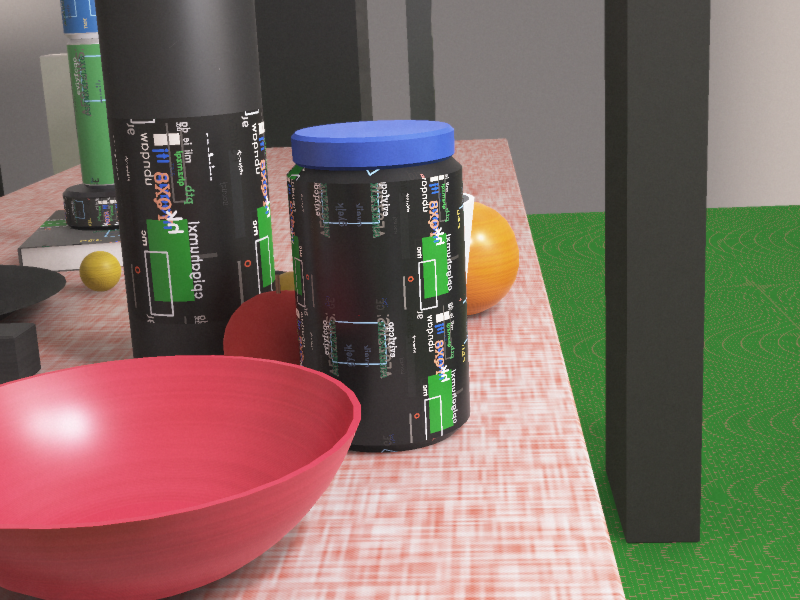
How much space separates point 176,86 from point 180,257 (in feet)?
0.31

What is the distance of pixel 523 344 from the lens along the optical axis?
71.7 centimetres

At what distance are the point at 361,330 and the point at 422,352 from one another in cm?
3.1

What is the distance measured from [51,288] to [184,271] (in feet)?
0.85

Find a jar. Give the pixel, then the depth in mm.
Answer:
[383,274], 526 mm

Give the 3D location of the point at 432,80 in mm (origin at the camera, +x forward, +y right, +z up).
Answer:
(2392, 68, 456)

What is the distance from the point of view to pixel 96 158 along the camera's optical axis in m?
1.04

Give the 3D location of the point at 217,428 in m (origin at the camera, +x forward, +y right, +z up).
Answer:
(0.523, -0.083, -0.058)

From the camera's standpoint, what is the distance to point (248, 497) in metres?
0.38

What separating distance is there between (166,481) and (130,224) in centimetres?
18.8

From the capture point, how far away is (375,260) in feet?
1.72

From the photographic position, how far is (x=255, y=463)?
1.658 feet

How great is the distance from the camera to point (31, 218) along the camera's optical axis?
1265 mm

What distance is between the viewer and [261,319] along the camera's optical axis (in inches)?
23.91

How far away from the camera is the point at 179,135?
0.62 meters

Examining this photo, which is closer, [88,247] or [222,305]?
[222,305]

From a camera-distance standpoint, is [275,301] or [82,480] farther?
[275,301]

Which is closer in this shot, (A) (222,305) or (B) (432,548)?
(B) (432,548)
